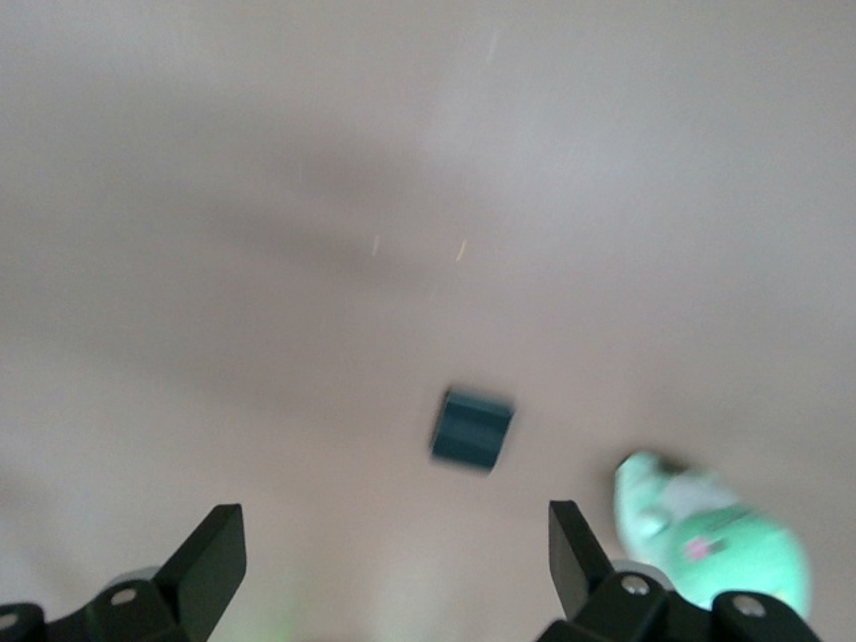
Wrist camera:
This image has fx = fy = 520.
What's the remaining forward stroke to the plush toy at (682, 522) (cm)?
27.5 cm.
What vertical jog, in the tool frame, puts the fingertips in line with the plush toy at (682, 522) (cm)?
15.0 cm down.
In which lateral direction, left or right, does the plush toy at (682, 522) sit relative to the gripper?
Right.
